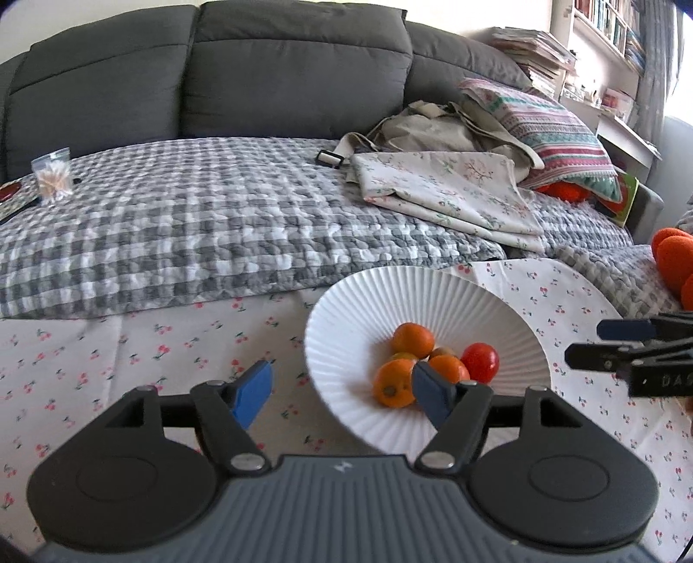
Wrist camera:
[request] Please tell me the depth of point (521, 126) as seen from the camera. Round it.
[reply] about 54 centimetres
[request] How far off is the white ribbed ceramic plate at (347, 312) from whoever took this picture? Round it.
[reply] about 28 centimetres
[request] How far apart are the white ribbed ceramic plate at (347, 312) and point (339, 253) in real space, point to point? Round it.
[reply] about 9 centimetres
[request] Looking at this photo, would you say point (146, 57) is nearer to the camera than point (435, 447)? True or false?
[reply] false
